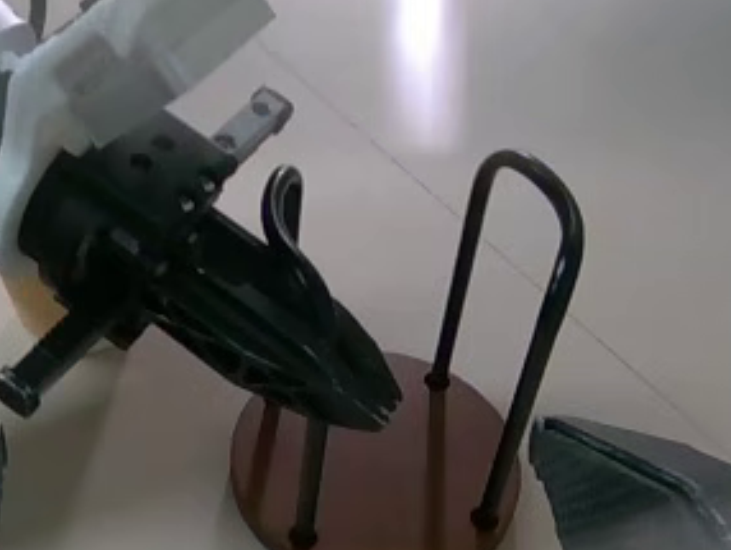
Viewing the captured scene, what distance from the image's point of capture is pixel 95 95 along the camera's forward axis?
0.819ft

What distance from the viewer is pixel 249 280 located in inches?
11.17

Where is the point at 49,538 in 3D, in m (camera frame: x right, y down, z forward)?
(-0.112, 0.095, 0.343)

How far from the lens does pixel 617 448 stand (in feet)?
0.301

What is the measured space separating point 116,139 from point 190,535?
0.155m

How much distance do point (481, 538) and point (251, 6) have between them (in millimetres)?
207

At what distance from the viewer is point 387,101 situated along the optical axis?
0.540 m

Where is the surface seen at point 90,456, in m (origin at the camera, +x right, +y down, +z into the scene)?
(-0.104, 0.069, 0.369)

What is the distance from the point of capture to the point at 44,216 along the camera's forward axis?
0.867ft

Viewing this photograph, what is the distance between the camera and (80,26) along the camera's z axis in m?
0.241

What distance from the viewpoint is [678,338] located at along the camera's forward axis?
17.36 inches

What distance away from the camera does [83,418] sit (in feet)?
1.250

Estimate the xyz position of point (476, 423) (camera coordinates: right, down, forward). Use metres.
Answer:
(0.041, 0.057, 0.396)

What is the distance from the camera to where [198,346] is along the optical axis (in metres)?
0.300
